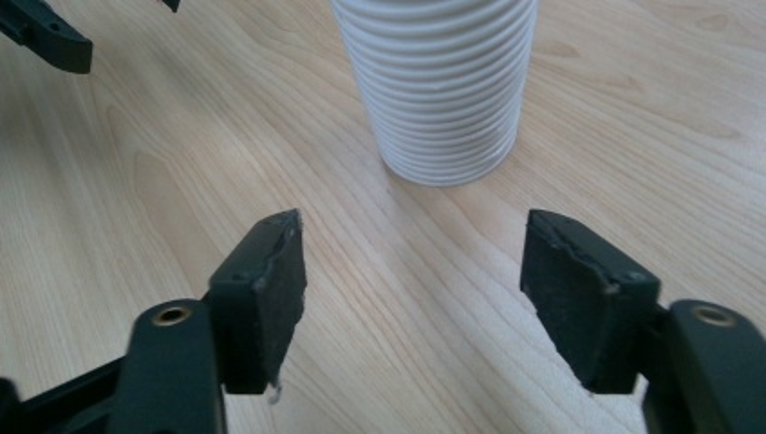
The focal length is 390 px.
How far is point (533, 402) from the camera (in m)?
0.14
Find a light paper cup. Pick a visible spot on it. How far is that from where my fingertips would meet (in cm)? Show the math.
Where the fingertips would meet: at (413, 239), depth ≈ 11.2 cm
Light paper cup: at (438, 51), depth ≈ 12.1 cm
Forward = object depth - fingertip depth = 12.1 - 11.2 = 0.9 cm
Right of the fingertips ≈ 0.8 cm
Down from the fingertips ≈ -5.8 cm
Total distance = √(forward² + right² + down²) = √(0.9² + 0.8² + (-5.8)²) = 5.9 cm
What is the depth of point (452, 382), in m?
0.15
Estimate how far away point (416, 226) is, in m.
0.18
